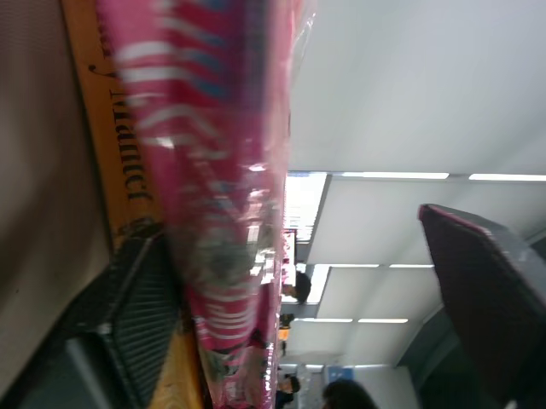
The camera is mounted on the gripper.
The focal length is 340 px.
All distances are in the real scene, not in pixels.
Point column 258, row 216 lies at a distance from point column 133, row 244 of about 3.0 cm.
Point column 122, row 43 and point column 166, row 338 are 6.0 cm apart.
Relative to the camera, point column 22, row 280 sits at a depth of 7.4 cm.
The distance from the camera to point column 122, row 43 is 5.4 cm.
Relative to the camera, point column 258, row 216 sits at a depth of 6.5 cm.
